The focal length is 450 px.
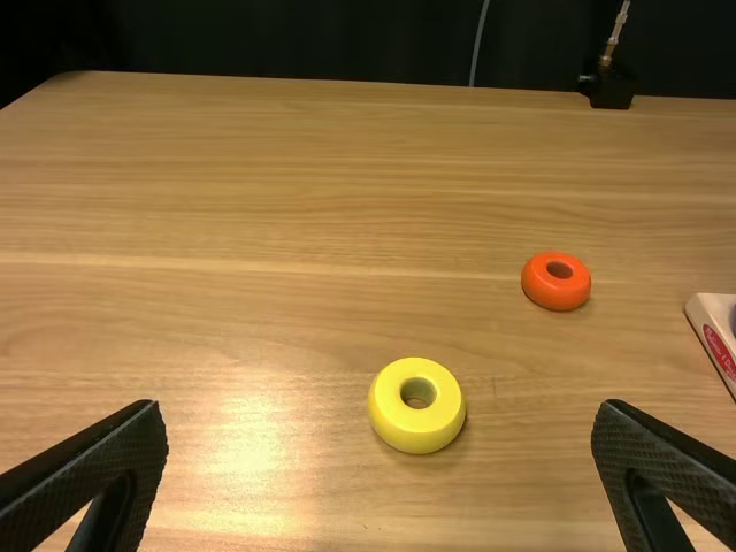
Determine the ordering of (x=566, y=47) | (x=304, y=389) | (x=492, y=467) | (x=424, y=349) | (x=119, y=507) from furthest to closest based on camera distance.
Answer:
(x=566, y=47), (x=424, y=349), (x=304, y=389), (x=492, y=467), (x=119, y=507)

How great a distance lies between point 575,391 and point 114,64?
0.656m

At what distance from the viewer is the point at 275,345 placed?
264 millimetres

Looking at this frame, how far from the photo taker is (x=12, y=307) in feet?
0.916

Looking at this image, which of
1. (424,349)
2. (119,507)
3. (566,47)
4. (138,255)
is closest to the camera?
(119,507)

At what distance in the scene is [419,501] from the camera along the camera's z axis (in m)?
0.201

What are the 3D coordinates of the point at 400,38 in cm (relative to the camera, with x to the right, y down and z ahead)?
(3.5, -28.8, 54.8)

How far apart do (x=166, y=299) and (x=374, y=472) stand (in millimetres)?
172

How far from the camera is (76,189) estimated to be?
37.7 cm

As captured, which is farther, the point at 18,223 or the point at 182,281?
the point at 18,223

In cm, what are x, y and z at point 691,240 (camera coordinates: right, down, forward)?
(25.1, -2.6, 35.0)

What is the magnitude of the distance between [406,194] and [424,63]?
0.271 meters

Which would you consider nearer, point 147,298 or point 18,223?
point 147,298

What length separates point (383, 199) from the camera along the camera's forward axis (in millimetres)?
379

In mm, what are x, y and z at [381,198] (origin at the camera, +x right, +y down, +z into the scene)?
(8, -64, 380)

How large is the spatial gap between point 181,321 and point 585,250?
0.289 metres

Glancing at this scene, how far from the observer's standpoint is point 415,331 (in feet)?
0.900

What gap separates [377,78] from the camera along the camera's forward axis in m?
0.580

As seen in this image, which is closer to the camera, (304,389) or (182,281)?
(304,389)

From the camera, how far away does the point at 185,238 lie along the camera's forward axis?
0.334 m

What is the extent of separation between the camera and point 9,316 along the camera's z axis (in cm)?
27.3

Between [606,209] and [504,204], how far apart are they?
0.284ft

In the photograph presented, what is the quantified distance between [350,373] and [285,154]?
10.05 inches
